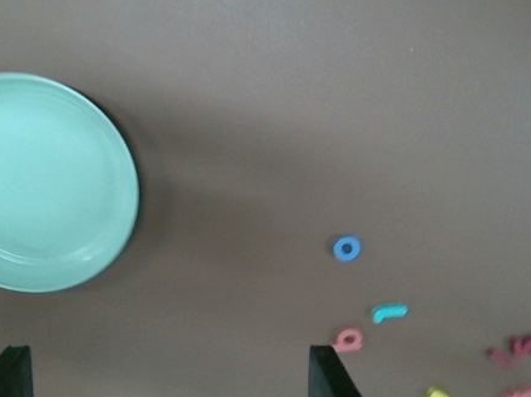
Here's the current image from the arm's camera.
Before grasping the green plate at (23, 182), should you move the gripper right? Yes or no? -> No
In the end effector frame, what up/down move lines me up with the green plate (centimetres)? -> Up 3.6 cm
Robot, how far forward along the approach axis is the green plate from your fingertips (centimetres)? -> About 26.6 cm
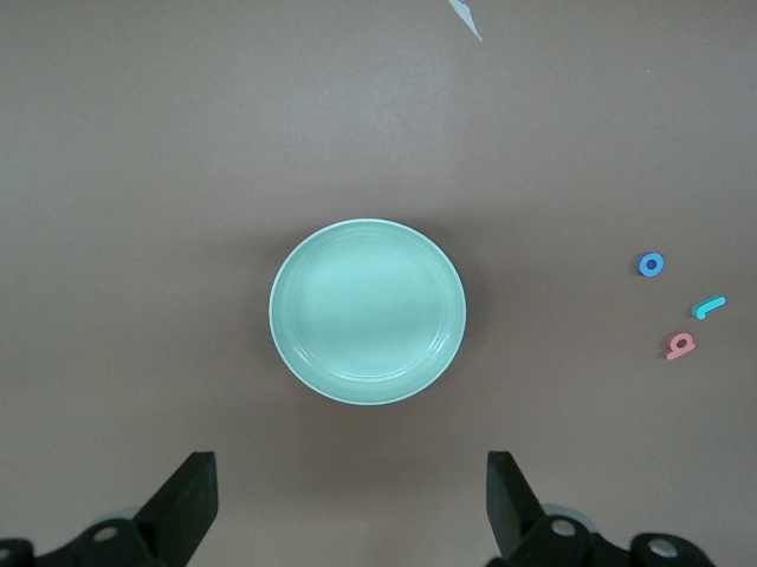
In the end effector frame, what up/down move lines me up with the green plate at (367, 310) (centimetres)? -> Up 1.2 cm
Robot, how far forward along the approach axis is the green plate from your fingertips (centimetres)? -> About 31.8 cm
